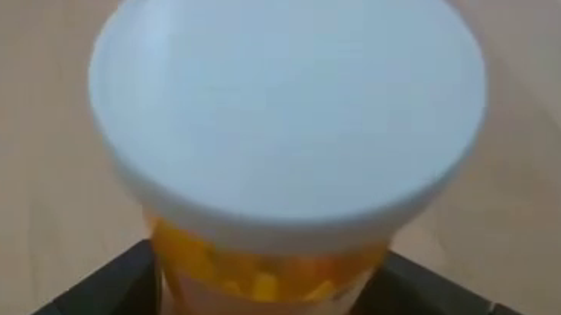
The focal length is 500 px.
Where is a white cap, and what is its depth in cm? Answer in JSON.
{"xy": [288, 84], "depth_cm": 5.6}
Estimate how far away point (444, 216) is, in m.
0.12
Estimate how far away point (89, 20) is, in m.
0.17
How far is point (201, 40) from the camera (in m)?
0.06
